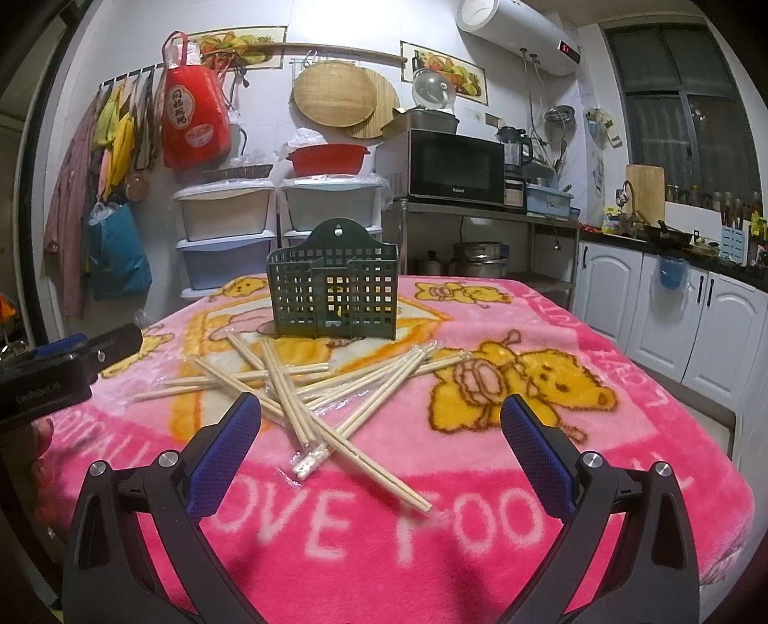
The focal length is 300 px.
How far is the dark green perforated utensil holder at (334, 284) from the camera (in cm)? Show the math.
Actual size ≈ 17.3 cm
Opposite edges: (268, 276), (397, 279)
Size in pixels = sqrt((397 - 268)^2 + (279 - 276)^2) = 129 px
Distance from the camera = focal length * actual size / size in pixels = 300 * 17.3 / 129 = 40.2 cm
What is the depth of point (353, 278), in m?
0.371
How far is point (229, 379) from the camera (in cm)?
26.0
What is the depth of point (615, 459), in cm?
15.4
